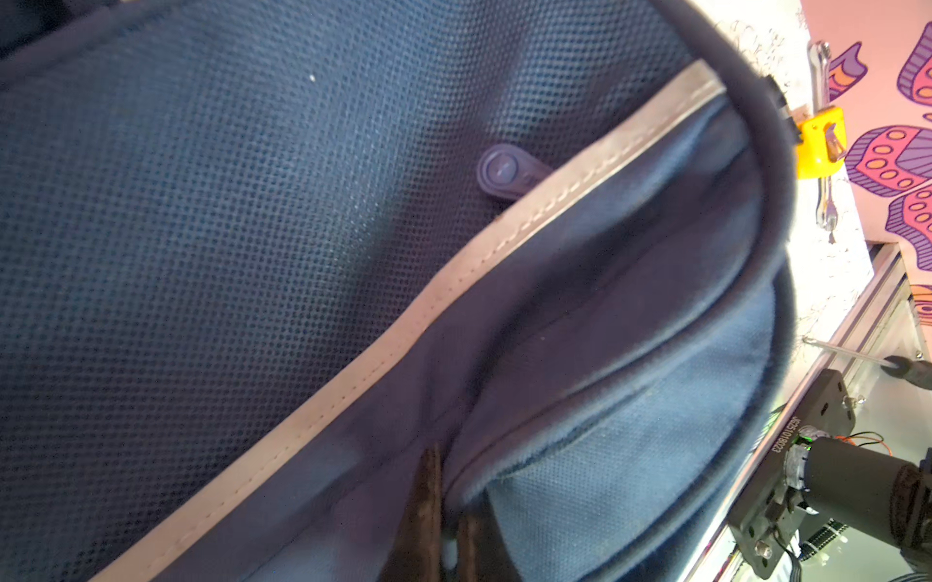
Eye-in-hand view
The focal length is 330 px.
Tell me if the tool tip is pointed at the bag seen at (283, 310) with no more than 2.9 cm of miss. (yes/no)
No.
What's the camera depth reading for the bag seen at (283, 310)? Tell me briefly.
It's roughly 8.5 cm from the lens.
